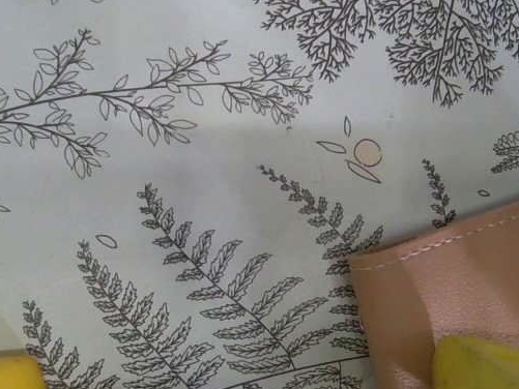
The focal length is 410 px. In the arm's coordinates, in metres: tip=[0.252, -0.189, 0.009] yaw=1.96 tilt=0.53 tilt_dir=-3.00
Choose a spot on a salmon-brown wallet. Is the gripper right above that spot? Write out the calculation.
Salmon-brown wallet: pixel (473, 277)
Spot straight below the gripper: (229, 357)
Offset right in the image ≈ 0.055 m
Offset up in the image ≈ 0.018 m
Image right, in the arm's axes = (cos(yaw), sin(yaw)) = (cos(1.96), sin(1.96)) = (-0.379, 0.925)
Image up, in the arm's axes = (-sin(yaw), cos(yaw)) = (-0.925, -0.379)
Move = offset right × image right + offset up × image up = 0.055 × (-0.379, 0.925) + 0.018 × (-0.925, -0.379) = (-0.037, 0.044) m
Target = tip + move = (0.252, -0.189) + (-0.037, 0.044) = (0.215, -0.145) m
Length of the move = √((-0.037)² + 0.044²) = 0.057 m
Lined up (within 0.02 m)? 0.057 ≥ 0.02, so no
